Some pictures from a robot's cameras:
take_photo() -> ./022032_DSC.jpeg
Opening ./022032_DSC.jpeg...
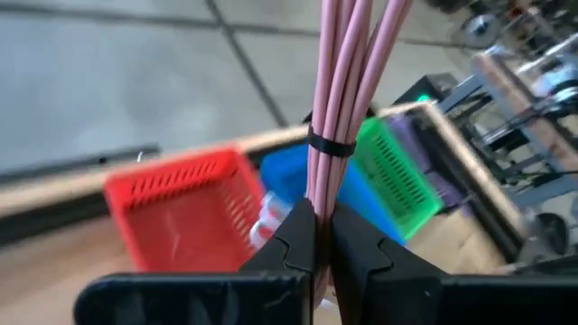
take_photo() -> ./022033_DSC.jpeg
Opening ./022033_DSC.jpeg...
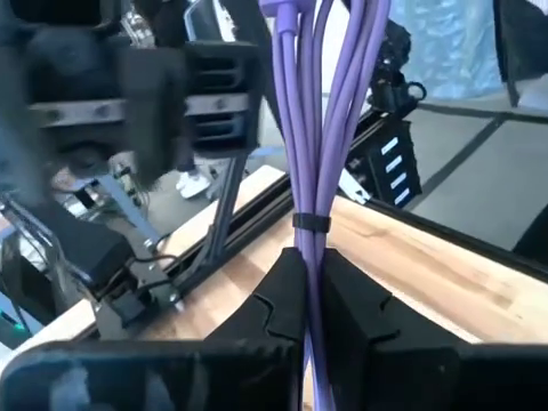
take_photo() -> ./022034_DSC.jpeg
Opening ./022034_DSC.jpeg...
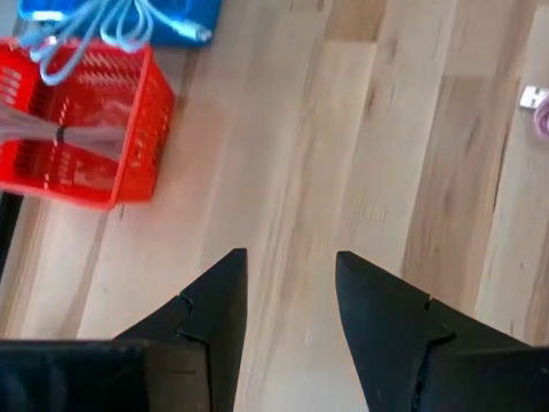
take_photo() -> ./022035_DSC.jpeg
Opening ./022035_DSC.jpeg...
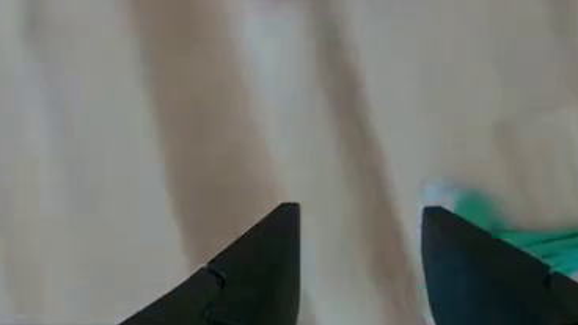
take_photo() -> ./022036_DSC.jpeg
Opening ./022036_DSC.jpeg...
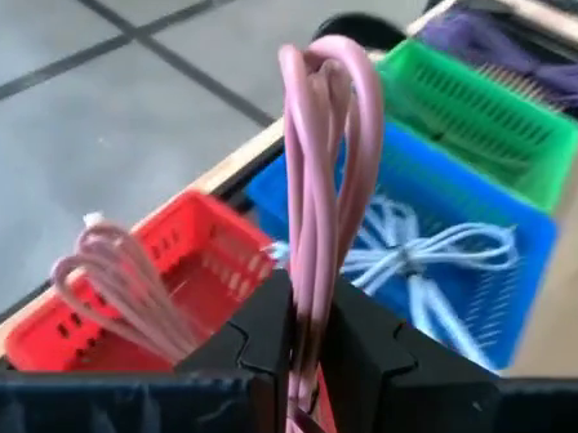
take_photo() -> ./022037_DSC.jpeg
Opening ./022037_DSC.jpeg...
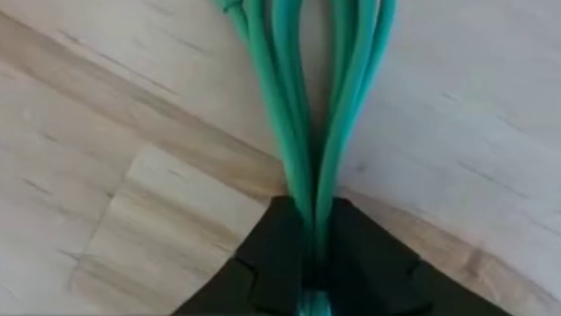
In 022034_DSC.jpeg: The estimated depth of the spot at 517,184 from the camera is 0.22 m.
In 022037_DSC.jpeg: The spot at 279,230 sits 0.09 m from the camera.
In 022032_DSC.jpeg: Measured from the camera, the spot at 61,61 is 1.26 m away.
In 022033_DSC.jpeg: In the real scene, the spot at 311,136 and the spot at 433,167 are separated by 2.12 m, point to point.
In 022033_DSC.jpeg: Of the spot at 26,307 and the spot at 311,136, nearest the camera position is the spot at 311,136.
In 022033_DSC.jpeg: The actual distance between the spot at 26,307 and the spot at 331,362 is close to 1.77 m.
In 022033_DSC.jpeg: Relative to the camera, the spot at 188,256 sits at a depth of 0.64 m.
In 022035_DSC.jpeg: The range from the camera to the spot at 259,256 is 0.08 m.
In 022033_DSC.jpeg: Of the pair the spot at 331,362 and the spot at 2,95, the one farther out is the spot at 2,95.
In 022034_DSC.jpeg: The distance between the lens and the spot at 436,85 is 0.24 m.
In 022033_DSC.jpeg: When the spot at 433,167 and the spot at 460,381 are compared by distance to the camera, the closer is the spot at 460,381.
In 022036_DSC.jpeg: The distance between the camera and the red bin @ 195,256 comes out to 0.24 m.
